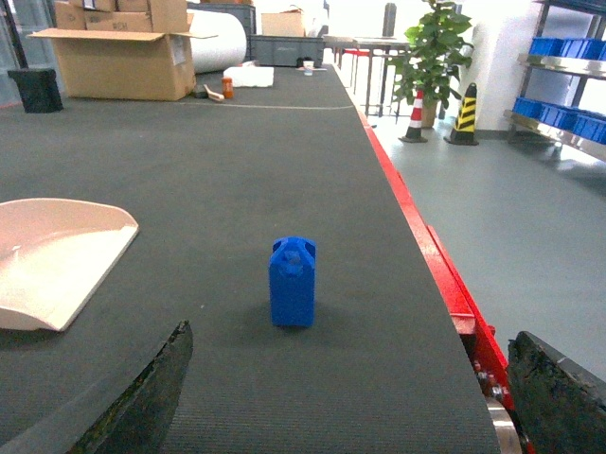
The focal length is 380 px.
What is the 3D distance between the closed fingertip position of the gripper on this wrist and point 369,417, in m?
0.26

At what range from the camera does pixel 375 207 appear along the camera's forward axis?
2.270 ft

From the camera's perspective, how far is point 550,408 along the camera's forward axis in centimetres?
8.2

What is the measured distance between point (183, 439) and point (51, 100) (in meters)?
1.39

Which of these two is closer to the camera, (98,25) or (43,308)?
(43,308)

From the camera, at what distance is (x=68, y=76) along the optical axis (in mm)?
1445

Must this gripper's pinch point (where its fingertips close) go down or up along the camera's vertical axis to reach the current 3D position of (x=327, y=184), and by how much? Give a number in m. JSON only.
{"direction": "up", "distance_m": 0.125}

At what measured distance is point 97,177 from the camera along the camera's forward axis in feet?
2.55

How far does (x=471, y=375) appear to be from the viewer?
35.9 cm

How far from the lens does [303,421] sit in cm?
31.3

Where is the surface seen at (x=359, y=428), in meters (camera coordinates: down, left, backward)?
(0.161, -0.040, -0.309)

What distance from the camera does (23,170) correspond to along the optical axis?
31.40 inches

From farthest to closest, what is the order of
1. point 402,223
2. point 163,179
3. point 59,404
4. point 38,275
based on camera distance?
point 163,179
point 402,223
point 38,275
point 59,404

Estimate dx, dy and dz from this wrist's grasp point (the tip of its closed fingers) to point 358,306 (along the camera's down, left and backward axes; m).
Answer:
(0.062, -0.046, -0.336)

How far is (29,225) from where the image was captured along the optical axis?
0.52m

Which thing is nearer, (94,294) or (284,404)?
(284,404)

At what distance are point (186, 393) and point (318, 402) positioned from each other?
0.385 ft

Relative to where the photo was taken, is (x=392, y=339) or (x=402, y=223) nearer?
(x=392, y=339)

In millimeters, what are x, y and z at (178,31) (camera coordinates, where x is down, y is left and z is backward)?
(-796, 520, -1464)

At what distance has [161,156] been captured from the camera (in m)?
0.91

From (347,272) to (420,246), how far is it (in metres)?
0.14

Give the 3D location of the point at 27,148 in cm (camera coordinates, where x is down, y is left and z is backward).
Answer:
(-21.2, 70.4, -92.6)

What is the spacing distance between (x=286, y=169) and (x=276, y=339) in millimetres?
534

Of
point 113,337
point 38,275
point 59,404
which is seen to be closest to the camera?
point 59,404

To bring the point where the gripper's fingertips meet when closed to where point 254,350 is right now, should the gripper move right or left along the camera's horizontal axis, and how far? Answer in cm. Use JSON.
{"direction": "left", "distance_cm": 6.6}

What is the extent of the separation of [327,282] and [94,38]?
1426mm

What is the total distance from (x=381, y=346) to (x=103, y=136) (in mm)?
998
